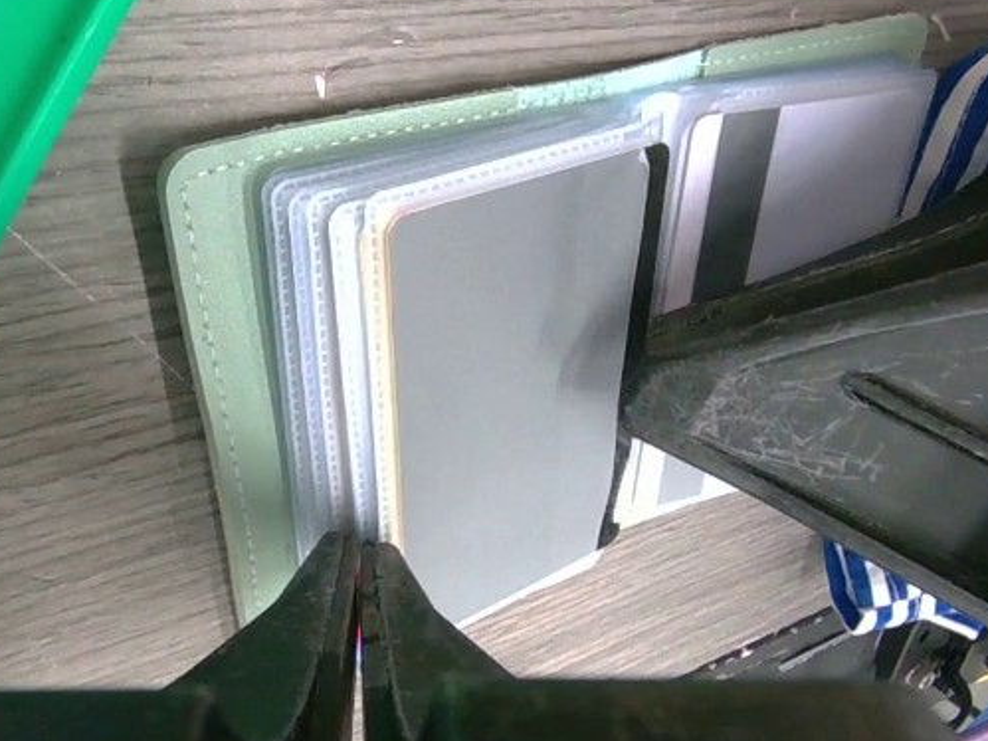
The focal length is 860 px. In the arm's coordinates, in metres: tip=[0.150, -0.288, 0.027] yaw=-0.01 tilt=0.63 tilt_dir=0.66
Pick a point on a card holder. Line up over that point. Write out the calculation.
Card holder: at (224, 387)
Going straight down, the gripper lands at: (320, 518)
Error right in the picture ≈ -0.017 m
Error up in the picture ≈ 0.032 m
Picture right, in the arm's axes = (cos(yaw), sin(yaw)) = (cos(-0.01), sin(-0.01)) = (1.000, -0.010)
Picture up, in the arm's axes = (-sin(yaw), cos(yaw)) = (0.010, 1.000)
Move = error right × picture right + error up × picture up = -0.017 × (1.000, -0.010) + 0.032 × (0.010, 1.000) = (-0.017, 0.032) m
Target = tip + move = (0.150, -0.288) + (-0.017, 0.032) = (0.133, -0.256) m
Distance to move = √((-0.017)² + 0.032²) = 0.036 m
Lined up before the move (within 0.02 m)? 0.036 ≥ 0.02, so no
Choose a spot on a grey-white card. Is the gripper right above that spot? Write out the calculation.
Grey-white card: at (509, 365)
Going straight down, the gripper lands at: (320, 518)
Error right in the picture ≈ 0.030 m
Error up in the picture ≈ 0.029 m
Picture right, in the arm's axes = (cos(yaw), sin(yaw)) = (cos(-0.01), sin(-0.01)) = (1.000, -0.010)
Picture up, in the arm's axes = (-sin(yaw), cos(yaw)) = (0.010, 1.000)
Move = error right × picture right + error up × picture up = 0.030 × (1.000, -0.010) + 0.029 × (0.010, 1.000) = (0.030, 0.029) m
Target = tip + move = (0.150, -0.288) + (0.030, 0.029) = (0.180, -0.259) m
Distance to move = √(0.030² + 0.029²) = 0.042 m
Lined up (within 0.02 m)? 0.042 ≥ 0.02, so no
